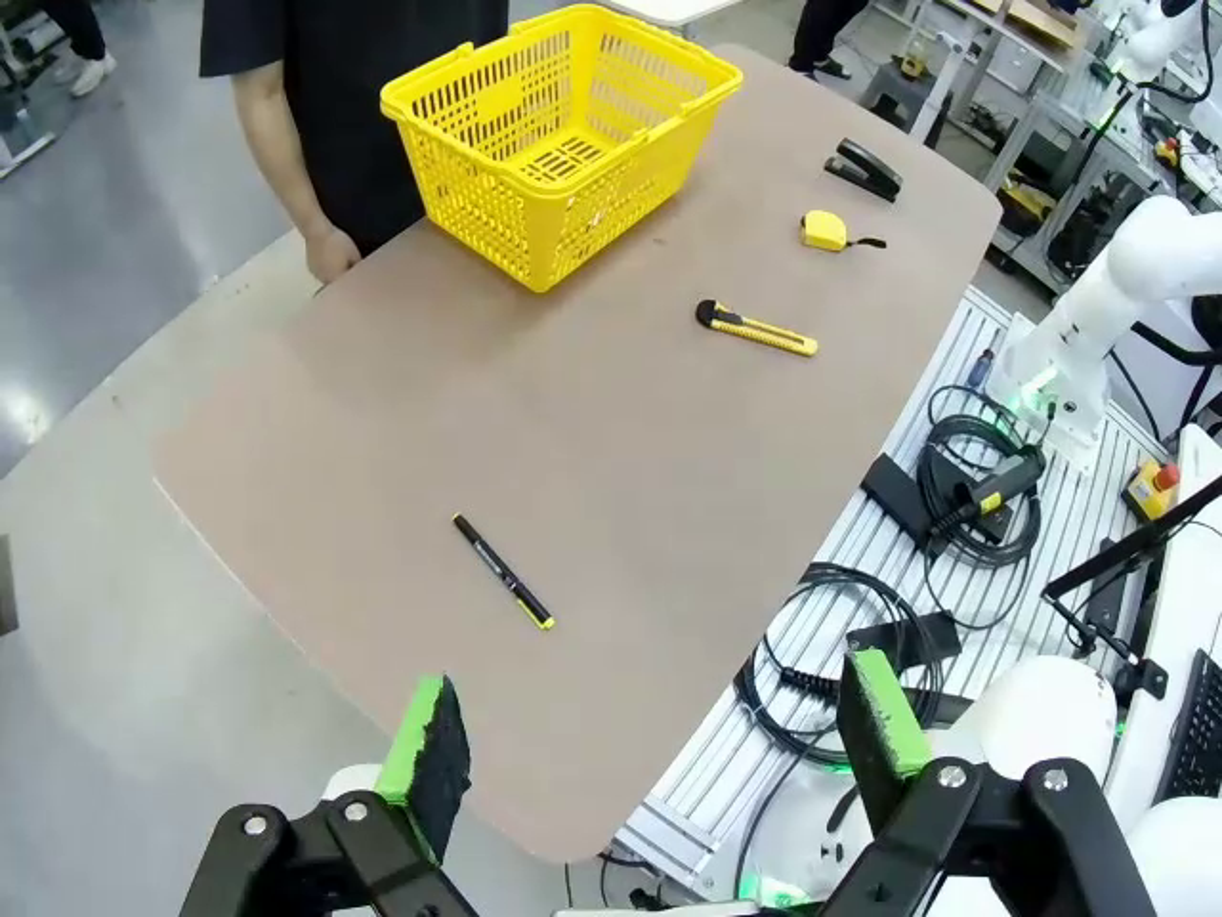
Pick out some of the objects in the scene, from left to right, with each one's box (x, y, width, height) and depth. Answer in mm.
- yellow plastic basket: [382, 6, 361, 286]; 860 mm
- yellow utility knife: [695, 300, 122, 57]; 764 mm
- yellow tape measure: [800, 210, 86, 42]; 843 mm
- black stapler: [825, 138, 76, 65]; 927 mm

